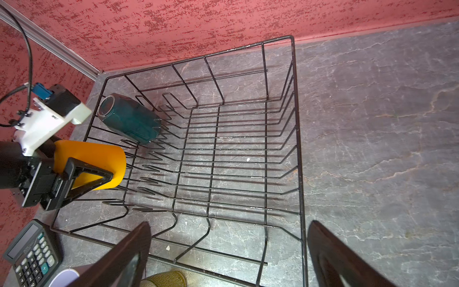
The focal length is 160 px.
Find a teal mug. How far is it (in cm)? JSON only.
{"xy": [129, 121], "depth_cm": 33.8}
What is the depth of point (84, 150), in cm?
26.7
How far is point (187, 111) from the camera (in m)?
0.44
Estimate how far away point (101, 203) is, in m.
0.43
